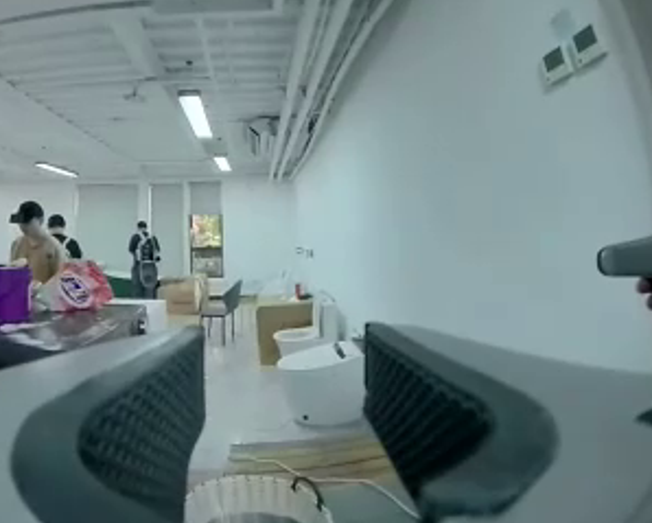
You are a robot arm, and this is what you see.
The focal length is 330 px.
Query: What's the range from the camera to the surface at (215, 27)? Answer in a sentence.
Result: Seen from the camera, the surface at (215, 27) lies at a depth of 1.83m.
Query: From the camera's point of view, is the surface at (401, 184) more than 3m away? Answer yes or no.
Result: no
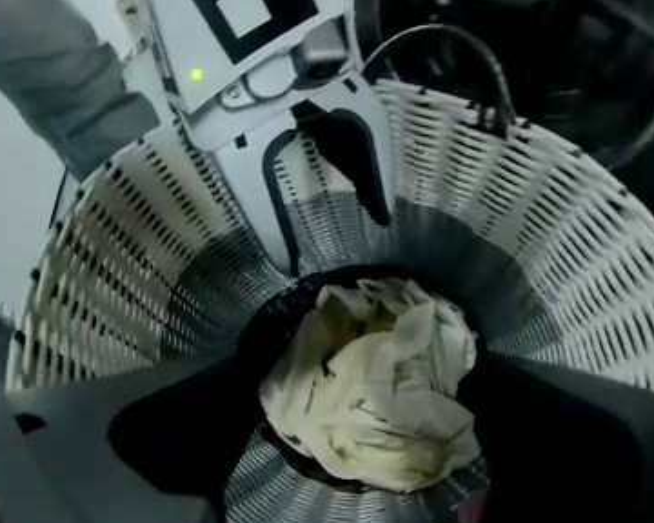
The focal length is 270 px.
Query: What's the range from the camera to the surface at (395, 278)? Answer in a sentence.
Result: Seen from the camera, the surface at (395, 278) lies at a depth of 0.42m.
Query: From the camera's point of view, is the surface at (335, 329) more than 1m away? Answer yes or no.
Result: no
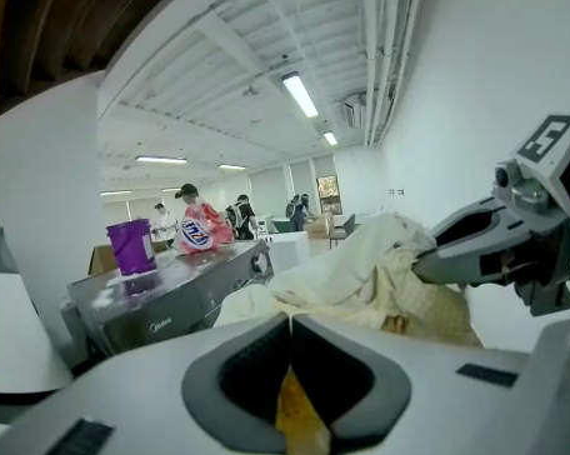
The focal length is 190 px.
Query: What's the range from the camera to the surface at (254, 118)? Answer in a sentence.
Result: Seen from the camera, the surface at (254, 118) lies at a depth of 3.14m.
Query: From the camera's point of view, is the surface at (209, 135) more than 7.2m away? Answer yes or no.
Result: no
